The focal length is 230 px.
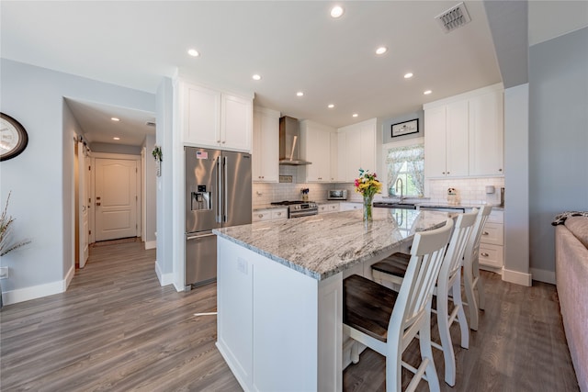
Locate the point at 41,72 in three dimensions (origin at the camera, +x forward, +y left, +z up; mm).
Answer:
(2572, 2879, 1406)

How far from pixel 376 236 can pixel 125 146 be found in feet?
21.0

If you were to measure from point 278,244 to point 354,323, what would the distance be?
53 cm

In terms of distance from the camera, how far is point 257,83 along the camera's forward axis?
10.0ft

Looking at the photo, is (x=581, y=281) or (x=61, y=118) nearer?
(x=581, y=281)

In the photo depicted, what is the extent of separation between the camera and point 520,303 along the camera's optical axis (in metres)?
2.30

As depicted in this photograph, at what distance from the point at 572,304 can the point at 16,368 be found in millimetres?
3652

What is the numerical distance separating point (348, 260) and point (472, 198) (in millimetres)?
3899

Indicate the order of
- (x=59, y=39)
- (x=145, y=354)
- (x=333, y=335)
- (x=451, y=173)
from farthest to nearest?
(x=451, y=173) > (x=59, y=39) > (x=145, y=354) > (x=333, y=335)

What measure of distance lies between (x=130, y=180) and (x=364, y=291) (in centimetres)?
638

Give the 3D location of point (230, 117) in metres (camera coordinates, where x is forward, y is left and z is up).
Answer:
(3.11, 0.88, 1.09)

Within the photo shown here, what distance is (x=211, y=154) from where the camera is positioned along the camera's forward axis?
9.62ft

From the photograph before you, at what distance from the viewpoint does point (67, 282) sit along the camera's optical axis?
9.15 feet

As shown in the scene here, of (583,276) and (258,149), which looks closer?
(583,276)

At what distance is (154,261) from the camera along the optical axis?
12.6 feet

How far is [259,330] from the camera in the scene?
123 cm

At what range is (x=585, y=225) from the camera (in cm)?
179

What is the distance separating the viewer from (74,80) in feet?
9.09

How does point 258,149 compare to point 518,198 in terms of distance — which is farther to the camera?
point 258,149

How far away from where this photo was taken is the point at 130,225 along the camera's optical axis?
18.7 ft

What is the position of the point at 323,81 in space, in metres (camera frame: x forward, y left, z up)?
(3.03, -0.40, 1.55)

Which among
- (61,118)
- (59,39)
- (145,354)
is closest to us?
(145,354)

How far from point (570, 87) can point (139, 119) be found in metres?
5.82
